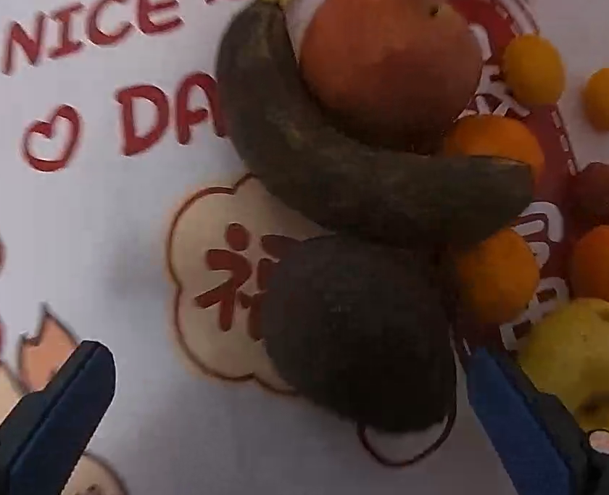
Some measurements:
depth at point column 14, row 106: 17cm.
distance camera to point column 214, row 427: 16cm.
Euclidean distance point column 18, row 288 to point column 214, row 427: 10cm.
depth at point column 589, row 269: 17cm.
